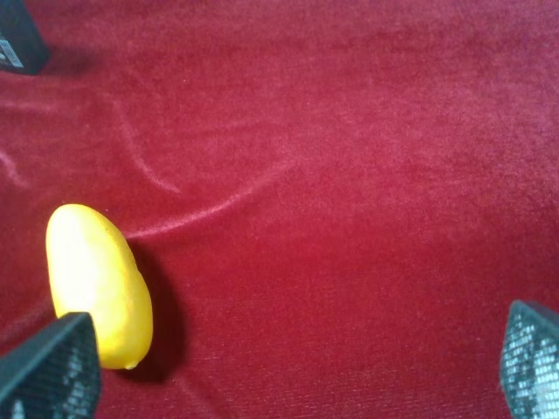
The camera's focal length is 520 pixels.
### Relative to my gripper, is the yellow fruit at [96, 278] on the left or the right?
The answer is left.

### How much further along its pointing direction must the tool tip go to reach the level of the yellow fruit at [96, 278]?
8 in more.

